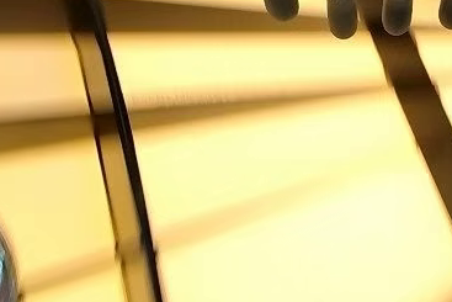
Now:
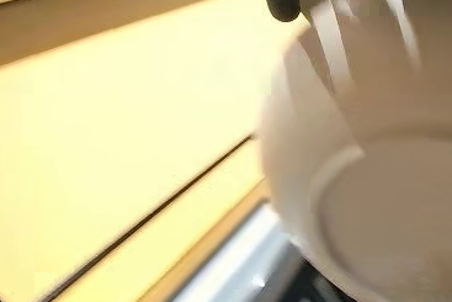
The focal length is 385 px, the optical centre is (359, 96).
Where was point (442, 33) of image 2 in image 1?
out of view
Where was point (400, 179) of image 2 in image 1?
out of view
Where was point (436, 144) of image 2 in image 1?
out of view
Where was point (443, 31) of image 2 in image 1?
out of view
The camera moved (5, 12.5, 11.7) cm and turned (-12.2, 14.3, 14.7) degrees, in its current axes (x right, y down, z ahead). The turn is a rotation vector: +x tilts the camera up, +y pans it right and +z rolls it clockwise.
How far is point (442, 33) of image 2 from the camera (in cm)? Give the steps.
In image 1: out of view, so can't triangulate
Depth: about 10.5 cm
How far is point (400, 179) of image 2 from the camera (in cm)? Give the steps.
In image 1: out of view, so can't triangulate
Depth: about 11.8 cm
